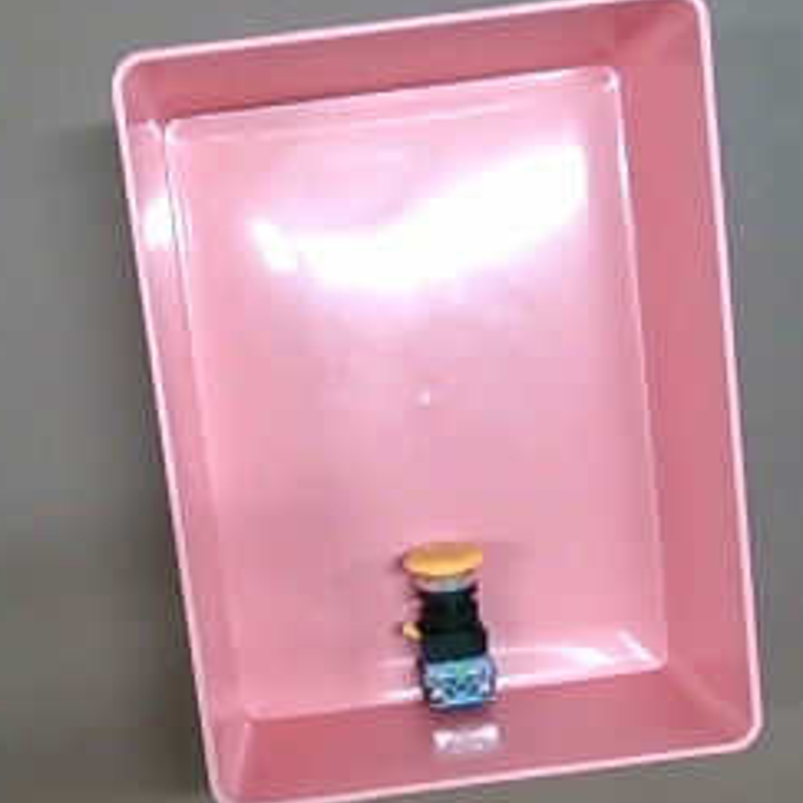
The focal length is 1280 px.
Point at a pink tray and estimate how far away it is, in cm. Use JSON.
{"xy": [695, 355], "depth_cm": 57.7}
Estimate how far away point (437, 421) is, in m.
0.636
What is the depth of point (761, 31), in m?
0.602
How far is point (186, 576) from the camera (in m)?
0.577
